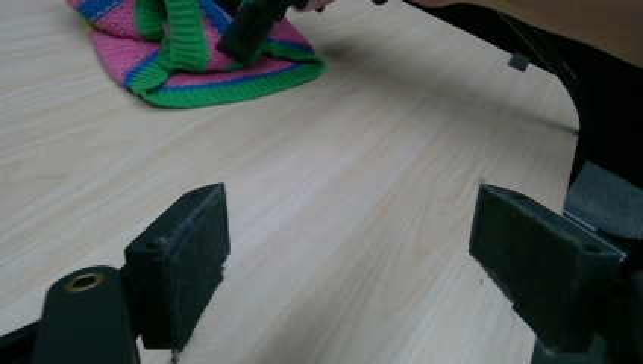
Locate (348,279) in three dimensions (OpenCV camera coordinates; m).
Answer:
(0.013, 0.049, 0.165)

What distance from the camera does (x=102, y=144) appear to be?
0.187 metres

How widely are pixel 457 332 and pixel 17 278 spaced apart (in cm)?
19.5

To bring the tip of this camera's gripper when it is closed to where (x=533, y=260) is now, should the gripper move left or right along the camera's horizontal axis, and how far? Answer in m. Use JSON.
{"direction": "right", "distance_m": 0.038}

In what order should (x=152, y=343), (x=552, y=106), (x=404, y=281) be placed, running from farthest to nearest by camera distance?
(x=552, y=106)
(x=404, y=281)
(x=152, y=343)

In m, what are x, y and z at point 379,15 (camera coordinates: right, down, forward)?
(0.071, -0.202, 0.398)

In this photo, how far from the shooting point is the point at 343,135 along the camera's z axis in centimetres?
23.8

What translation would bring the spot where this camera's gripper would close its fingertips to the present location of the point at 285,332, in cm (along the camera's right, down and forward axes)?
(-2.5, 5.8, 2.9)

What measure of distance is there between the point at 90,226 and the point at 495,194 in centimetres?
17.0

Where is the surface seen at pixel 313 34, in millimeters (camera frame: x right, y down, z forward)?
(-9, -149, 330)

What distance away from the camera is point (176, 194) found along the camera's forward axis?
0.176 meters

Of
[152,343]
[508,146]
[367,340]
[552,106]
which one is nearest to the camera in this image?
[152,343]

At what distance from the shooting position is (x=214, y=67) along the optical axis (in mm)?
239

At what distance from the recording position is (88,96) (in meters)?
0.209

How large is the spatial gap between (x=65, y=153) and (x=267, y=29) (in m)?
0.145

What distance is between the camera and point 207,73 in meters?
0.245

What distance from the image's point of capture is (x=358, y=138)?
239 millimetres

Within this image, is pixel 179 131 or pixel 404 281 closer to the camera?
pixel 404 281

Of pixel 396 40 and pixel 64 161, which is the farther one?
pixel 396 40

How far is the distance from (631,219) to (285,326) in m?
1.769

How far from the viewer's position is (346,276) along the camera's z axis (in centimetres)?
16.6

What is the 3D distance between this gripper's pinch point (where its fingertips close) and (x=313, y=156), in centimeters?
10.7

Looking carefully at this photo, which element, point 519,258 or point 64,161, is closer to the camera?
point 519,258

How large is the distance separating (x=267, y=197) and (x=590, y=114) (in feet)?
0.998

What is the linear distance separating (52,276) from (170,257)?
11.3 cm

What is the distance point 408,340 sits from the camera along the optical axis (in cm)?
15.2

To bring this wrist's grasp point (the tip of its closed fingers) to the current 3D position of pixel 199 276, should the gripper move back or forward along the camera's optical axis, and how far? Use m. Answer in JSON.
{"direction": "back", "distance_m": 0.036}
